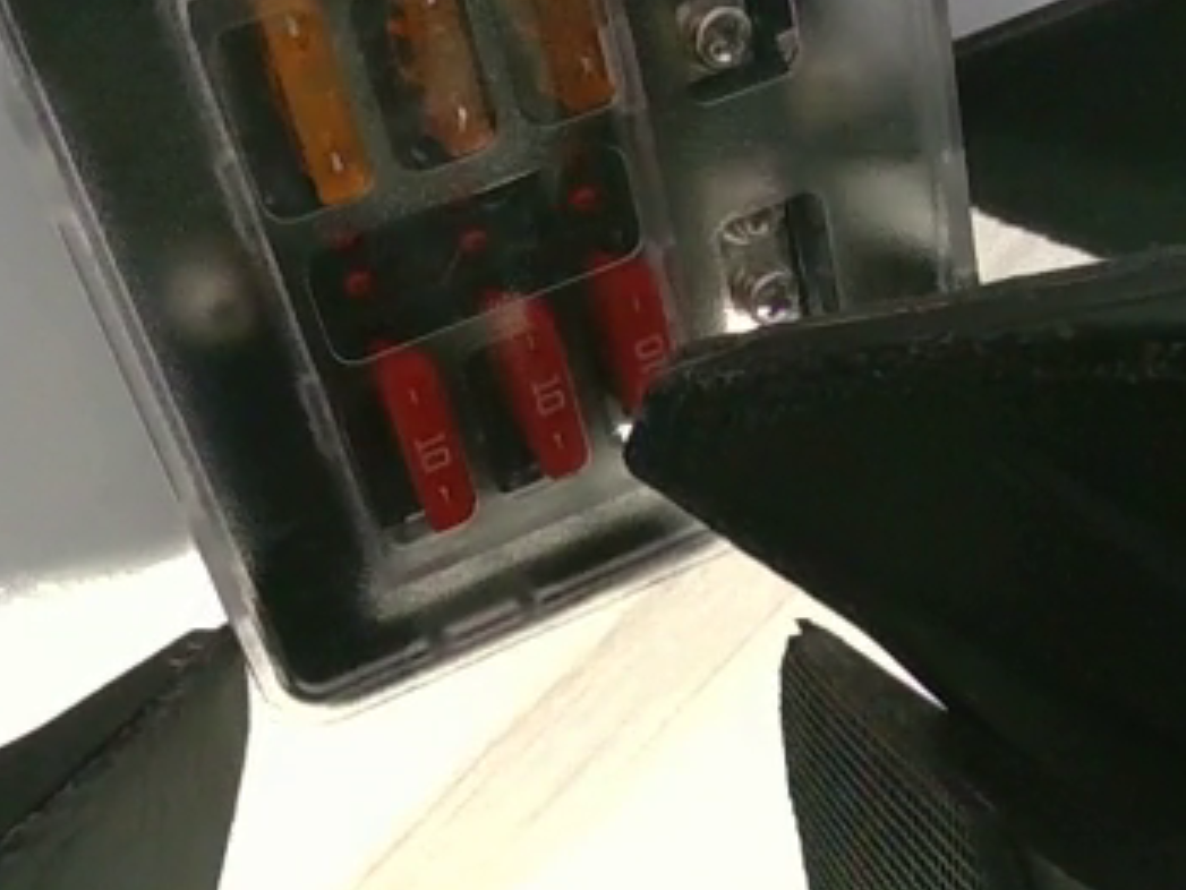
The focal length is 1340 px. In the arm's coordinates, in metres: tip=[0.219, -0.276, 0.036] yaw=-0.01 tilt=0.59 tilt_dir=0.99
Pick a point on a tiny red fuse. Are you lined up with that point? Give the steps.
Tiny red fuse: at (623, 290)
Where the gripper would land: (480, 633)
Gap right in the image: about 0.013 m
Gap up in the image: about 0.040 m
Image right, in the arm's axes = (cos(yaw), sin(yaw)) = (cos(-0.01), sin(-0.01)) = (1.000, -0.010)
Image up, in the arm's axes = (-sin(yaw), cos(yaw)) = (0.010, 1.000)
Move = gap right * image right + gap up * image up = 0.013 * (1.000, -0.010) + 0.040 * (0.010, 1.000) = (0.013, 0.040) m
Goal = tip + move = (0.219, -0.276) + (0.013, 0.040) = (0.232, -0.236) m
Length of the move = sqrt(0.013^2 + 0.040^2) = 0.042 m
Lined up (within 0.02 m)? 0.042 >= 0.02, so no
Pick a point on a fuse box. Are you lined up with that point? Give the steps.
Fuse box: at (463, 76)
Where the gripper would land: (480, 633)
Gap right in the image: about -0.003 m
Gap up in the image: about 0.061 m
Image right, in the arm's axes = (cos(yaw), sin(yaw)) = (cos(-0.01), sin(-0.01)) = (1.000, -0.010)
Image up, in the arm's axes = (-sin(yaw), cos(yaw)) = (0.010, 1.000)
Move = gap right * image right + gap up * image up = -0.003 * (1.000, -0.010) + 0.061 * (0.010, 1.000) = (-0.002, 0.061) m
Goal = tip + move = (0.219, -0.276) + (-0.002, 0.061) = (0.217, -0.215) m
Length of the move = sqrt((-0.002)^2 + 0.061^2) = 0.061 m
Lined up (within 0.02 m)? 0.061 >= 0.02, so no
